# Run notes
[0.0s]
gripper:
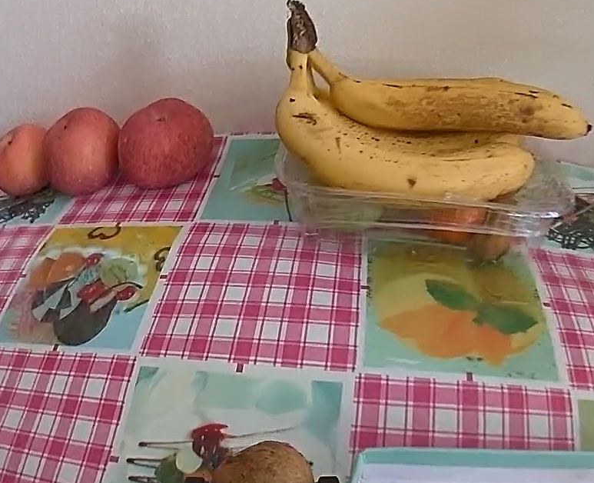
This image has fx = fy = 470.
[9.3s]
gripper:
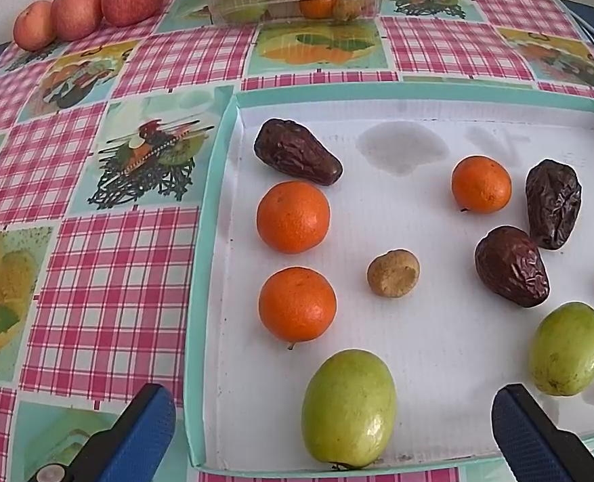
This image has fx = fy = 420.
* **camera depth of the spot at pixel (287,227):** 20.7 cm.
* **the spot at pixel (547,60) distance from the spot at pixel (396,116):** 19.0 cm.
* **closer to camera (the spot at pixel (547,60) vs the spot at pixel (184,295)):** The spot at pixel (184,295).
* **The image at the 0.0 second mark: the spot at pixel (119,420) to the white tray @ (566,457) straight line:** 23.0 cm.
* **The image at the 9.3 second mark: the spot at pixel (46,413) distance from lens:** 19.1 cm.
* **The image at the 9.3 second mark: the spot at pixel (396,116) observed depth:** 28.2 cm.
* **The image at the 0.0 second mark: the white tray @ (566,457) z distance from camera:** 17.4 cm.
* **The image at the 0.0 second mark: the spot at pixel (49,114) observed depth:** 44.6 cm.
